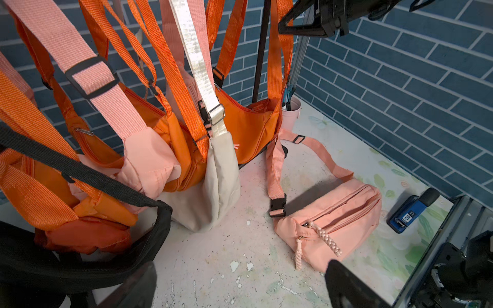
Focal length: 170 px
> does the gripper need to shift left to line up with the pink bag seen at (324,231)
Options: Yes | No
No
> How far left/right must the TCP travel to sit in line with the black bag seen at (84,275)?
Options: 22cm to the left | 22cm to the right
22cm to the left
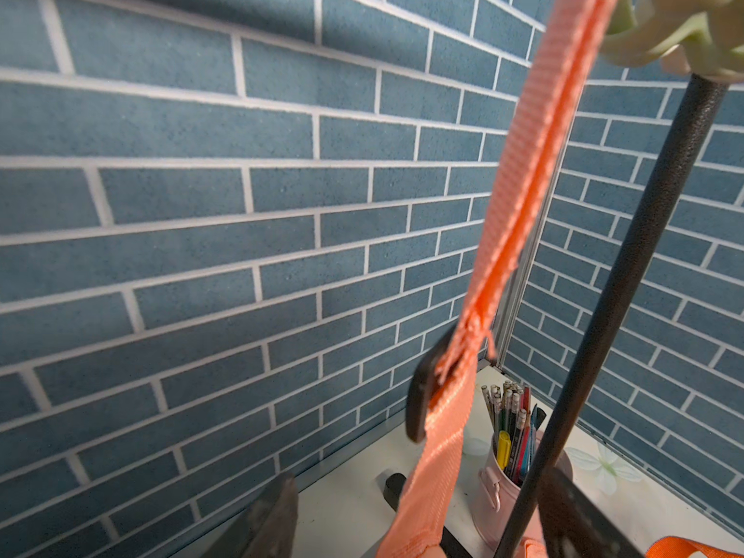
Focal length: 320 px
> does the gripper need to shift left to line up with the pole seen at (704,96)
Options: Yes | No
No
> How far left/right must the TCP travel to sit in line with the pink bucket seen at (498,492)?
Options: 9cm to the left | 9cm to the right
9cm to the right
